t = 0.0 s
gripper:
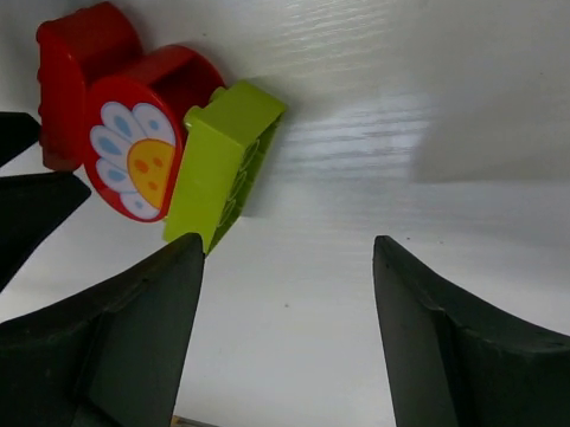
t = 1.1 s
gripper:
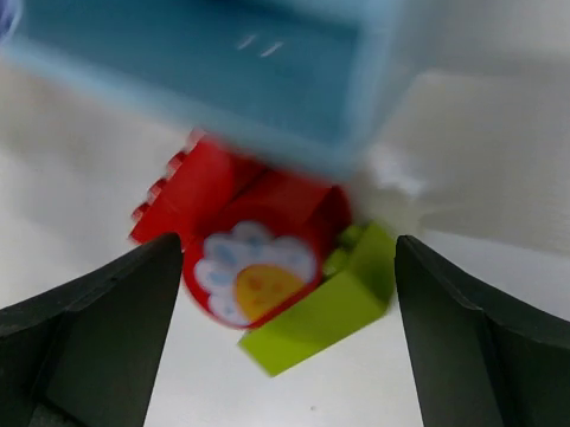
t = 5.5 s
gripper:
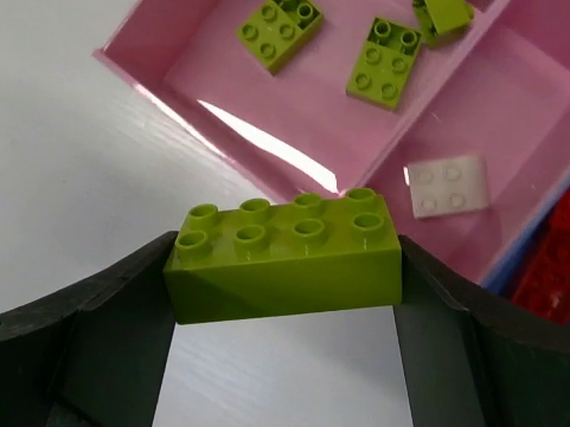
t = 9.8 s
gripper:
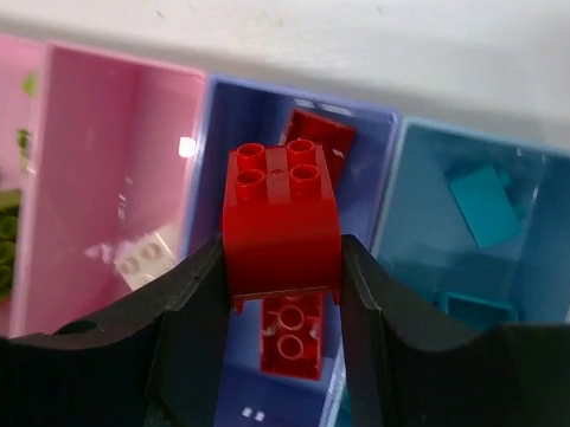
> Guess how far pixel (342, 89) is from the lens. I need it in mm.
About 234 mm
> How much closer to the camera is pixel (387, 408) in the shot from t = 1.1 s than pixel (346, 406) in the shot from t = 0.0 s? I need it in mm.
54 mm
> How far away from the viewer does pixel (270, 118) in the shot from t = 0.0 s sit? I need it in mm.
About 154 mm
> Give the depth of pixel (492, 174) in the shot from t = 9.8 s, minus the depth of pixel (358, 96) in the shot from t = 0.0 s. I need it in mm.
41 mm
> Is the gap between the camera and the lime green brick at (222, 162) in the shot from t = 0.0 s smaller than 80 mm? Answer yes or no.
No
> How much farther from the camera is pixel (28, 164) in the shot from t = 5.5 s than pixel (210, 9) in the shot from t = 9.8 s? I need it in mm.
82 mm
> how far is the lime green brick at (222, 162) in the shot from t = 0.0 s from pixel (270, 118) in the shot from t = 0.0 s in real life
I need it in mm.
About 22 mm
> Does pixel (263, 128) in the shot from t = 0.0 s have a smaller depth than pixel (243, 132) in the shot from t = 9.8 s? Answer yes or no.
Yes
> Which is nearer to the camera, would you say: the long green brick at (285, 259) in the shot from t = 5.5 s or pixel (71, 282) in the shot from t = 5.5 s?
The long green brick at (285, 259) in the shot from t = 5.5 s
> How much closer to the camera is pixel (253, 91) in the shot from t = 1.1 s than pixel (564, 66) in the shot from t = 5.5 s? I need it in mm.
173 mm
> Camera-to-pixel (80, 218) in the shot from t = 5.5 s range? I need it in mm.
About 321 mm
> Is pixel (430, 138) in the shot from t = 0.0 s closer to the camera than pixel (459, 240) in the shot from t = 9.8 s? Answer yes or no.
Yes
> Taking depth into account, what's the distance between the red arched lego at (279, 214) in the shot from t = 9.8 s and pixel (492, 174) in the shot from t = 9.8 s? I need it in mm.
About 105 mm
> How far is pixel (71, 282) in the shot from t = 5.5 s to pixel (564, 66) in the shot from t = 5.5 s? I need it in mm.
About 346 mm
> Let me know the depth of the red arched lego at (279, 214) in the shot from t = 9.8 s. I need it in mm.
About 134 mm
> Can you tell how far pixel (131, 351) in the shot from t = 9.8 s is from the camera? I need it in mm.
About 64 mm
